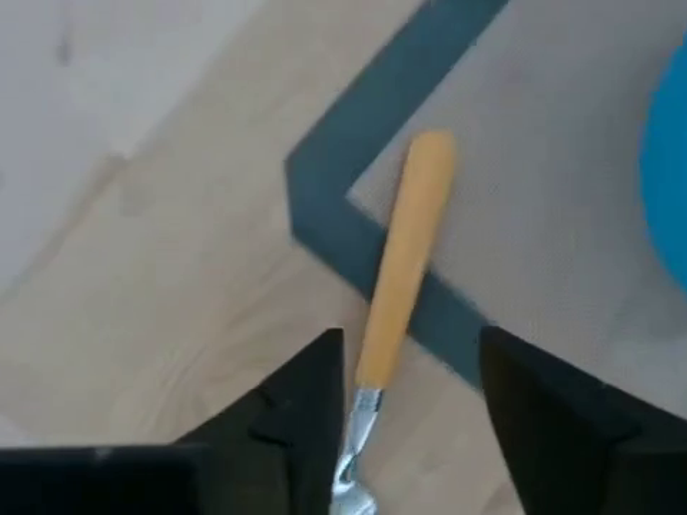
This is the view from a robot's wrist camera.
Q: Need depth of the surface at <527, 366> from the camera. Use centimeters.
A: 8.0 centimeters.
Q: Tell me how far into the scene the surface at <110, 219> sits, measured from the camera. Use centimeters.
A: 16.6 centimeters.
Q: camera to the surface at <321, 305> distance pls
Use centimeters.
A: 17.8 centimeters.
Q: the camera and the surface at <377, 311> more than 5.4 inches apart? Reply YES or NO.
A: YES.
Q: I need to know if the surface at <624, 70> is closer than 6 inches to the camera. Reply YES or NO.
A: NO.
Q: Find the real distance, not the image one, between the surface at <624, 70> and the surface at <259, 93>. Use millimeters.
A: 153 millimeters.
